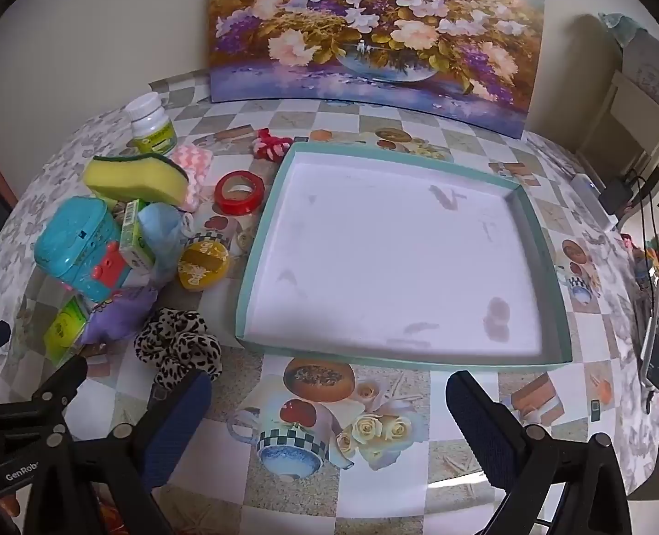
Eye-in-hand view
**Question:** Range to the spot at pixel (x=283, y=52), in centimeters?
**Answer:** 37.1

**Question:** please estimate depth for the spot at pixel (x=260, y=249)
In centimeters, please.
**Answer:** 22.8

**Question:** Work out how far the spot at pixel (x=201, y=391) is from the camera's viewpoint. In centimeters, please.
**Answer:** 8.8

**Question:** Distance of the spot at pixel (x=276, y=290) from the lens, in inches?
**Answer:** 9.2

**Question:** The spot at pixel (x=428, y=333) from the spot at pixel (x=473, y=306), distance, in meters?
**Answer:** 0.055

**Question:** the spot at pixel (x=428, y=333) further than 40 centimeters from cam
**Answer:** No.

